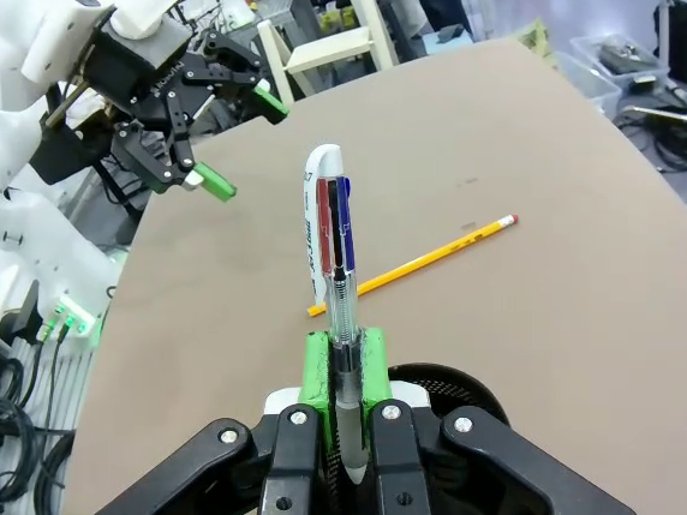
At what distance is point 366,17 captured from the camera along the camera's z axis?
4.294ft

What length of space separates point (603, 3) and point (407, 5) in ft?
5.173

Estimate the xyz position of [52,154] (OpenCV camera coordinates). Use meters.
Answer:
(-1.389, -0.498, 1.718)

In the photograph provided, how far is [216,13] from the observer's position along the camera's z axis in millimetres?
1796

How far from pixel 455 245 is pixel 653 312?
0.529 ft

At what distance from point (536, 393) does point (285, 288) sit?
0.735 feet

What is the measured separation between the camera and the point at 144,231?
54.2 cm

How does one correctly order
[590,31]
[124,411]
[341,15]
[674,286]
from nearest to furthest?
[674,286], [124,411], [590,31], [341,15]

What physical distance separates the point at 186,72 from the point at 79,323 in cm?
53.3

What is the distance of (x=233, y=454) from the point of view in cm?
8.6

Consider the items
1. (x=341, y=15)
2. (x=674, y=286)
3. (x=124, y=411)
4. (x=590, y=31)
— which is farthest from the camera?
(x=341, y=15)

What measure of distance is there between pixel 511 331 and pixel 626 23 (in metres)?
2.958

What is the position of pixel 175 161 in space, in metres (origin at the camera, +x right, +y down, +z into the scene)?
(-0.123, -0.071, 0.300)

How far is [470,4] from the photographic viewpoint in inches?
106.22

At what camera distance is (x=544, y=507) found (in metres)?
0.068

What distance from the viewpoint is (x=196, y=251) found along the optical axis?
464mm

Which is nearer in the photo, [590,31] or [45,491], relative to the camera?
[45,491]

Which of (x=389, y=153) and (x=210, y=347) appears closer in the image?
(x=210, y=347)

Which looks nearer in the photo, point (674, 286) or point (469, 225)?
point (674, 286)

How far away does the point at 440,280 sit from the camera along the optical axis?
0.327m

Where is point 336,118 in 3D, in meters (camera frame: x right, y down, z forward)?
(-0.009, -0.183, 0.554)

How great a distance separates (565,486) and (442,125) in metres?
0.444

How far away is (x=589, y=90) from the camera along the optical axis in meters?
1.757
